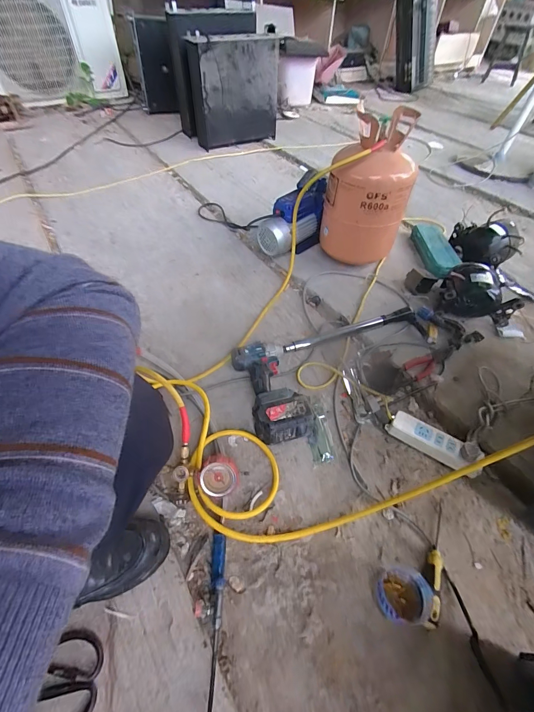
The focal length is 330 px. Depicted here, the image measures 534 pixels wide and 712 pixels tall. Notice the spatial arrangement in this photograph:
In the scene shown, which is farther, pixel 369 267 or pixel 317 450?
pixel 369 267

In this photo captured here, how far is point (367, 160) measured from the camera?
84.0 centimetres

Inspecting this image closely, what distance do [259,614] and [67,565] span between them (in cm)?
53.4

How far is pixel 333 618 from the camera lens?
52.1cm

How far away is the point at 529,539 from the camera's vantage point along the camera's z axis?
596 mm

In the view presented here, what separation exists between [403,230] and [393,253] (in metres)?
0.167

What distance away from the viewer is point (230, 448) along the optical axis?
0.699 m

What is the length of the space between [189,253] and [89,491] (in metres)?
1.135

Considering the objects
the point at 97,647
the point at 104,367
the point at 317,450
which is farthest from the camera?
the point at 317,450

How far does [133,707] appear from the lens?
44.2 cm

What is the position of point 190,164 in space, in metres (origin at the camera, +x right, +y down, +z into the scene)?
(-0.372, -0.928, 1.584)

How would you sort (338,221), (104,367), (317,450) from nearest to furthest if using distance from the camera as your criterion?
(104,367) → (317,450) → (338,221)

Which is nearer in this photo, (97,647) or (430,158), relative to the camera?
(97,647)

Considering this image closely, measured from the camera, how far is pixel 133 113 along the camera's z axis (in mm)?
2271

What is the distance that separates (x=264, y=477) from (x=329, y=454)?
14.8cm

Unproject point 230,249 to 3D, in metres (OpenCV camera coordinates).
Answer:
(-0.135, -0.389, 1.192)

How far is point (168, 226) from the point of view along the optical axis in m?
1.281

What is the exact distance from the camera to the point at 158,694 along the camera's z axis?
0.451m

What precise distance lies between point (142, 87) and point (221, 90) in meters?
1.024

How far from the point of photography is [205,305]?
988mm

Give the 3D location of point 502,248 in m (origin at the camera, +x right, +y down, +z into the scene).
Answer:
(0.738, -0.337, 1.025)

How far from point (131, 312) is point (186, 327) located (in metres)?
0.723
